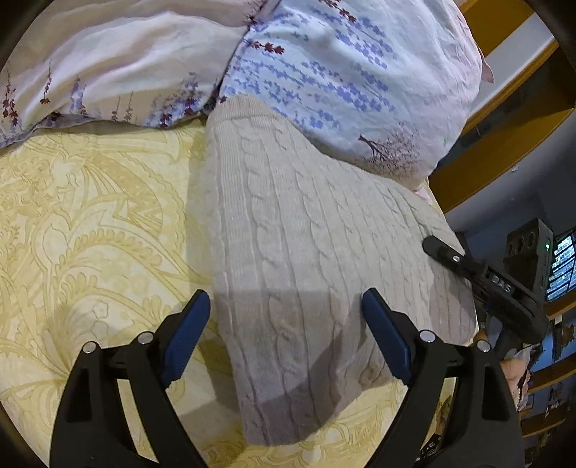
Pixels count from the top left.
**Question:** Given 6 centimeters, is point column 369, row 53 nearer the camera than that?
A. No
B. Yes
**Answer:** A. No

**Question:** What distance is point column 389, row 119 from the camera at?
A. 20.7 centimeters
B. 5.4 centimeters
C. 10.6 centimeters
**Answer:** A. 20.7 centimeters

**Question:** How far does point column 214, row 313 lie from the point of view of this shot?
A. 8.7 centimeters
B. 12.6 centimeters
**Answer:** B. 12.6 centimeters

**Question:** Which is closer: point column 448, row 188, point column 224, row 351?
A. point column 224, row 351
B. point column 448, row 188
**Answer:** A. point column 224, row 351

**Question:** How do point column 386, row 176 and point column 210, row 61 compare, which is closer to the camera?
A. point column 386, row 176
B. point column 210, row 61
**Answer:** B. point column 210, row 61

